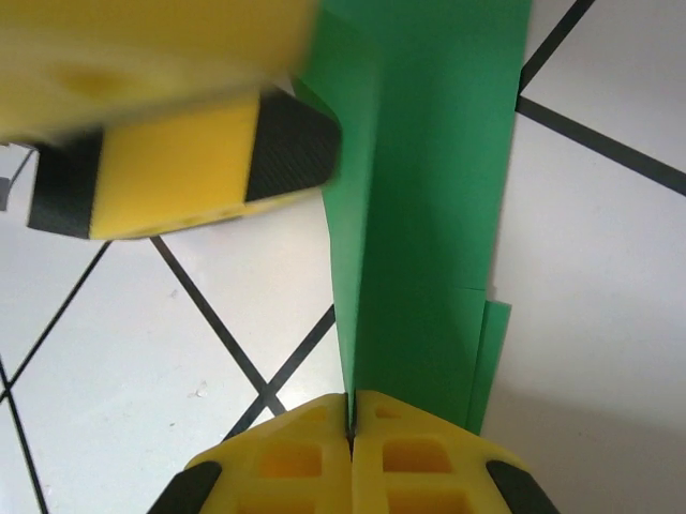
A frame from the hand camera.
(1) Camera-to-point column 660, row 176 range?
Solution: 8 centimetres
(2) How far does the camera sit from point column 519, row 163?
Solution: 10 centimetres
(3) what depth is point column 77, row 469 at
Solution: 15 centimetres
